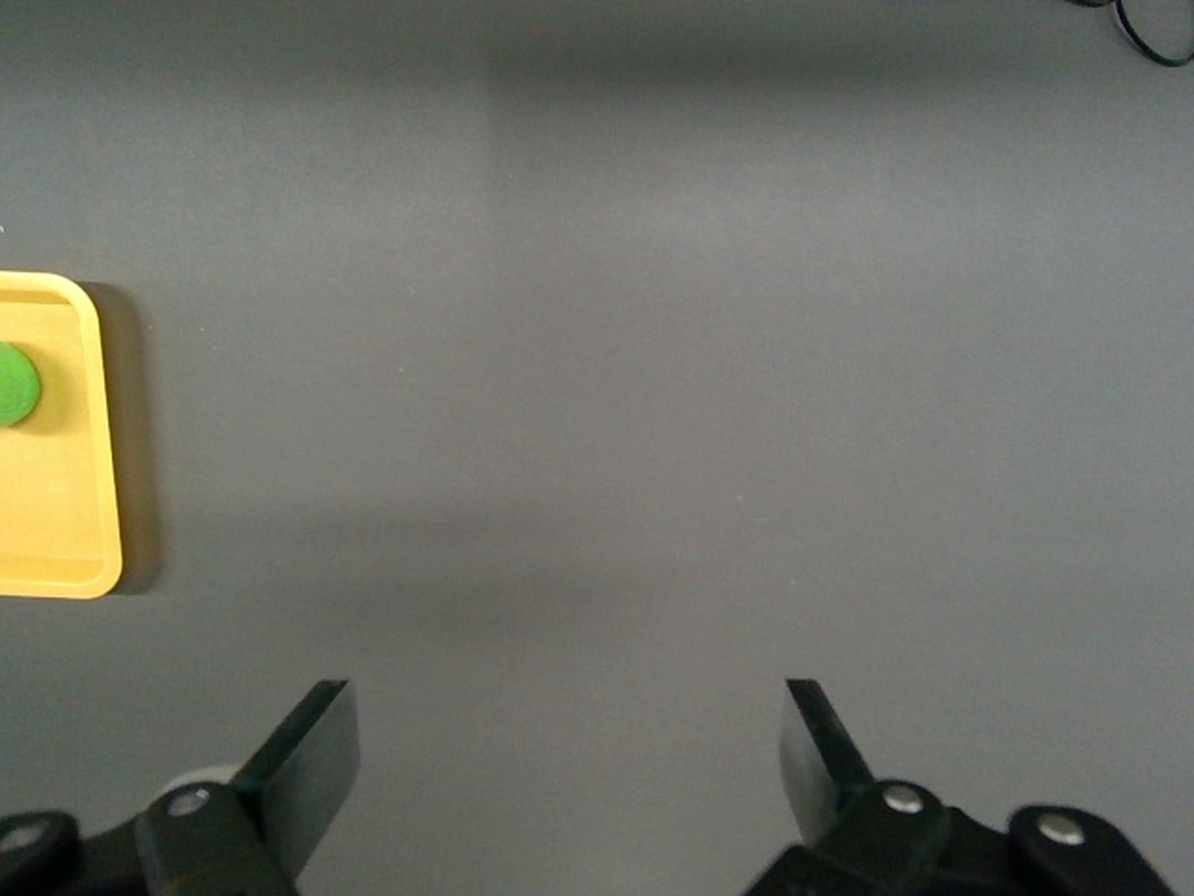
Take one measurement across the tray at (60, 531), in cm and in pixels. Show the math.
Real size ≈ 26.0 cm
Edge pixels: (60, 277), (60, 596)
Apparent size = 596 - 277 = 319 px
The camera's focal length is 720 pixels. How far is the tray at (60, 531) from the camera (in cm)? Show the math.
Distance from the camera = focal length · real size / apparent size = 720 · 26.0 / 319 = 58.7 cm
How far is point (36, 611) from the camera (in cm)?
63.0
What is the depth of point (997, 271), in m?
0.549
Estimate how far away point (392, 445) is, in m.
0.591
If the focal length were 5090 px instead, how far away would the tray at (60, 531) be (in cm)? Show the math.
Distance from the camera = focal length · real size / apparent size = 5090 · 26.0 / 319 = 414.9 cm
